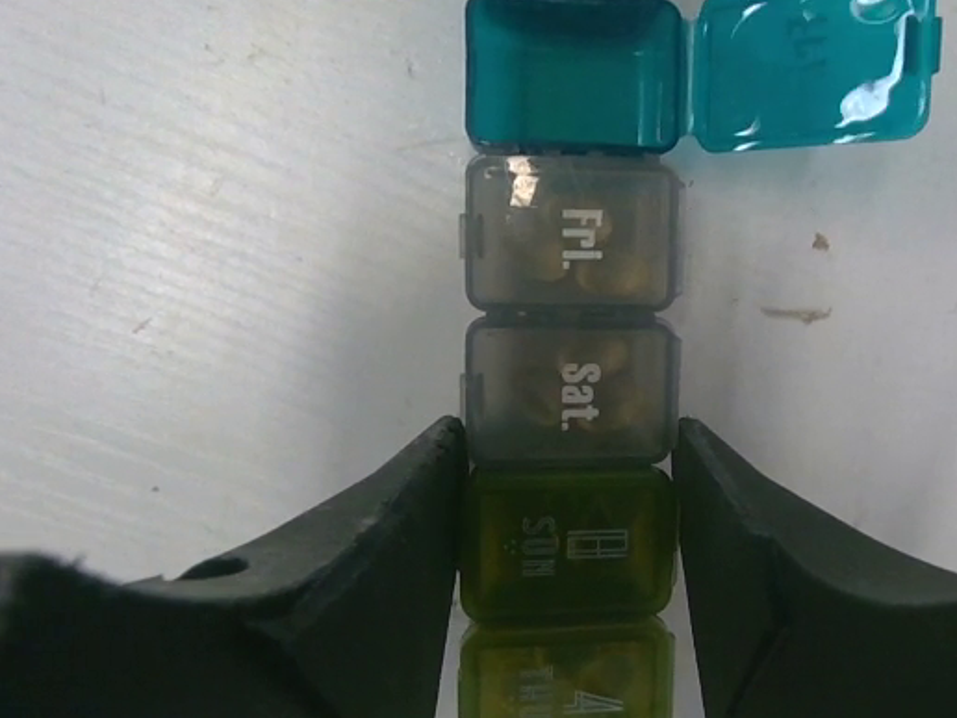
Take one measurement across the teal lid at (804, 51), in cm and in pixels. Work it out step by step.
Actual size ≈ 3.9 cm
Edges: (693, 60), (939, 42)
Apparent size = √((939 − 693)² + (60 − 42)²) = 247 px
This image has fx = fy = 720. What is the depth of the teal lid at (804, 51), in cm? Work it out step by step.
Depth = focal length × actual size / apparent size = 720 × 3.9 / 247 = 11.4 cm
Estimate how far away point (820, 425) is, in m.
0.16
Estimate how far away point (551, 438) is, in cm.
13.1
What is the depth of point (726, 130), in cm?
12.6
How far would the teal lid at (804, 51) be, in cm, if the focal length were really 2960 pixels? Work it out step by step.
Depth = focal length × actual size / apparent size = 2960 × 3.9 / 247 = 46.7 cm
